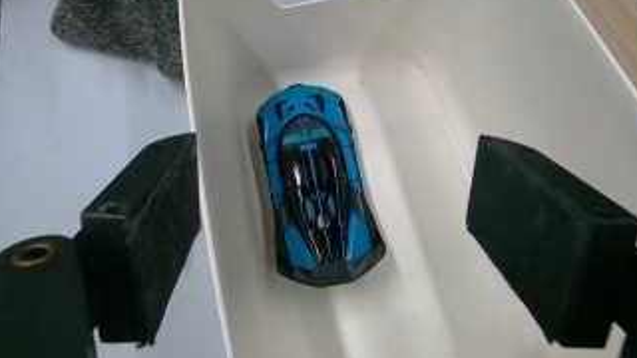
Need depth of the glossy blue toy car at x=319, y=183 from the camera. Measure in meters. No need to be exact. 0.29 meters
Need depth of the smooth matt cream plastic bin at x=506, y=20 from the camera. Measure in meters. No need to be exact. 0.25 meters
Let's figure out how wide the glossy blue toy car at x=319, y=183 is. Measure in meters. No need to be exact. 0.06 meters
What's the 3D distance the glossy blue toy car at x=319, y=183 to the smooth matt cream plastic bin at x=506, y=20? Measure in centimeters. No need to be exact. 15 centimeters
